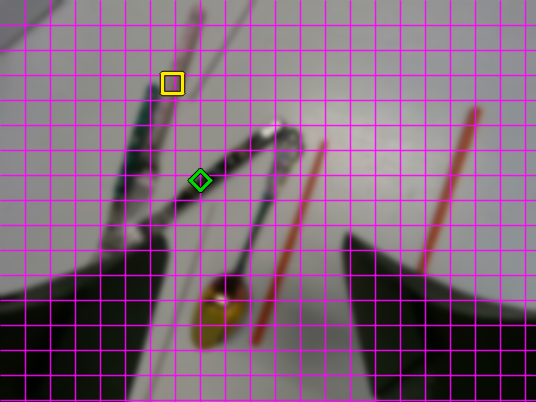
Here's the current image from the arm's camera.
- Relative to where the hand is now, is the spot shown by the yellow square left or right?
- Left.
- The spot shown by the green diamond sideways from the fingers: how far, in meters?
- 0.056 metres left.
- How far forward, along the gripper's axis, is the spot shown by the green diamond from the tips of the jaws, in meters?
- 0.125 metres.
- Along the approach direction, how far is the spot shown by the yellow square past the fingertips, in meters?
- 0.206 metres.
